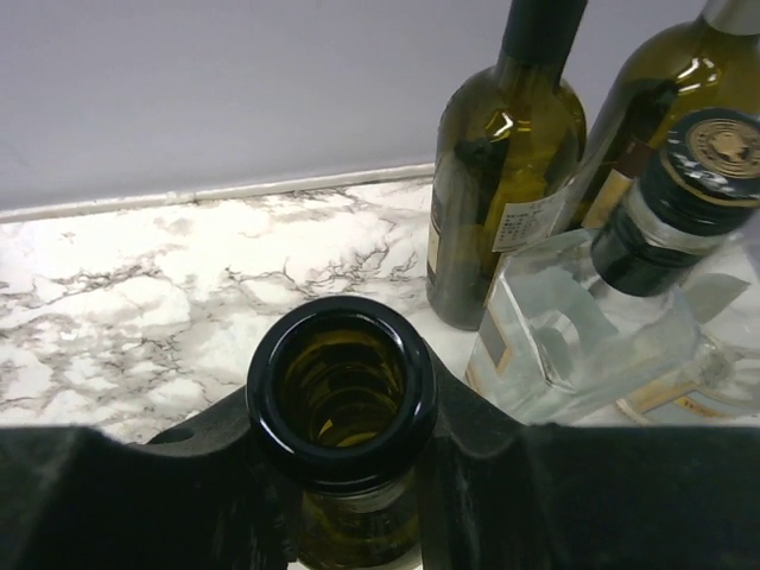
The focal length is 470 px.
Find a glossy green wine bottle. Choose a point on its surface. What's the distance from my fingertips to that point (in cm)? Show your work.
Where the fingertips would meet: at (365, 349), depth ≈ 14.9 cm
Glossy green wine bottle: at (513, 124), depth ≈ 20.6 cm
Forward = object depth - fingertip depth = 20.6 - 14.9 = 5.7 cm
Right of the fingertips ≈ 6.4 cm
Down from the fingertips ≈ -9.3 cm
Distance = sqrt(forward^2 + right^2 + down^2) = sqrt(5.7^2 + 6.4^2 + (-9.3)^2) = 12.6 cm
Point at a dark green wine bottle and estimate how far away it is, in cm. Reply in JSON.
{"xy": [341, 391], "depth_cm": 12.9}
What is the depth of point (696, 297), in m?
0.257
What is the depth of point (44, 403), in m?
0.375
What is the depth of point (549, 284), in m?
0.184
